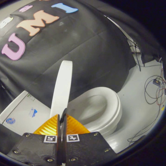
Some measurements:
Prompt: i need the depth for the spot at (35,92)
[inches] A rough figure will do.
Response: I'd estimate 28 inches.

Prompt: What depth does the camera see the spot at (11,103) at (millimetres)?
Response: 245 millimetres from the camera.

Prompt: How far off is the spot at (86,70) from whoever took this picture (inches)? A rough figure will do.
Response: The spot at (86,70) sits about 26 inches away.

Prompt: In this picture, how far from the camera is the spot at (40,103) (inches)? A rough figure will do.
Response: Approximately 18 inches.

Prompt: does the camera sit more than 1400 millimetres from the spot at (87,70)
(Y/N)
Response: N

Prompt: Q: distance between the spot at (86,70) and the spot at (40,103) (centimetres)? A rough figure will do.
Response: Somewhere around 50 centimetres.

